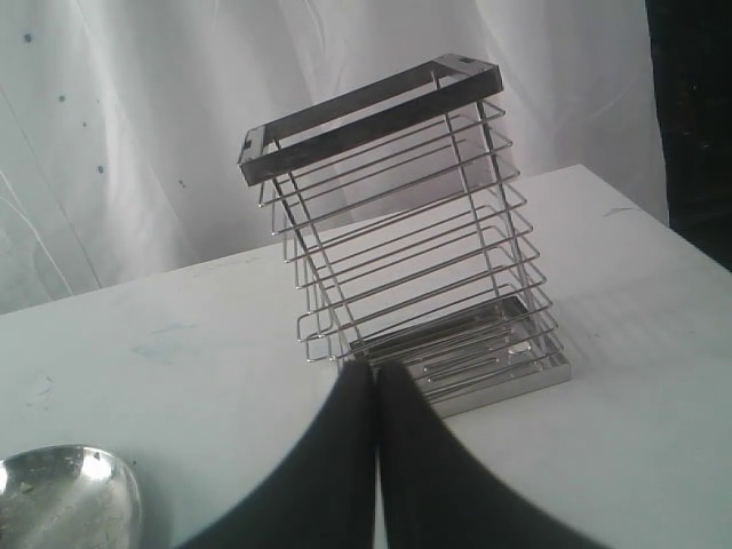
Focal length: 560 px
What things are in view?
A metal wire rack, a shiny round metal dish, a white surface, pale sheeting and the dark gripper are in view.
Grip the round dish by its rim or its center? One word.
Rim
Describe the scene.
An empty metal wire rack with slanted sides and a shallow base stands on a white surface. Part of a shiny round metal dish shows at the lower left, and pale sheeting hangs behind. The dark tip of the gripper reaches in from the bottom.
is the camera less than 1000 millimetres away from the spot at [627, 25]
Yep.
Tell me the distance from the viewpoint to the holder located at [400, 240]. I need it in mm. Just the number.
647
